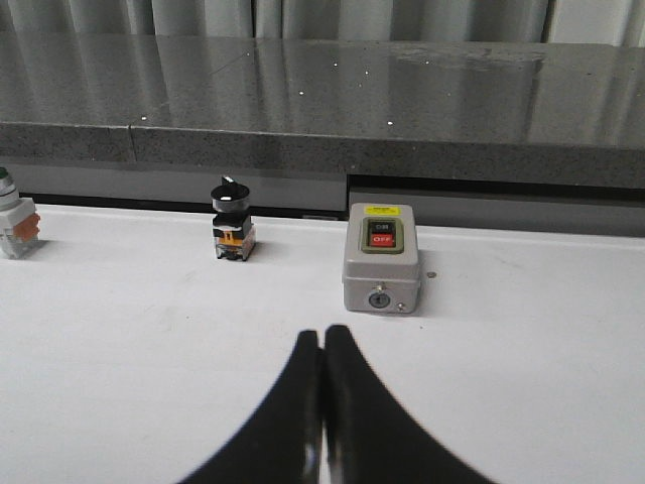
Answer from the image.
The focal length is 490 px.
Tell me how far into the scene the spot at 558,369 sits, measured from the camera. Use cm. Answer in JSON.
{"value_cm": 33.1}

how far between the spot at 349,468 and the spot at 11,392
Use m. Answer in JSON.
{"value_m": 0.333}

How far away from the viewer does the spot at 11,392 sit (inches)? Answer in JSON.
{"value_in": 12.5}

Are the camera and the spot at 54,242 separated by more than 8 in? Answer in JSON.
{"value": true}

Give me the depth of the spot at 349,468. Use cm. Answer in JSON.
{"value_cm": 6.4}

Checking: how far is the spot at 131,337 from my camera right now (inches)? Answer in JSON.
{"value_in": 14.3}

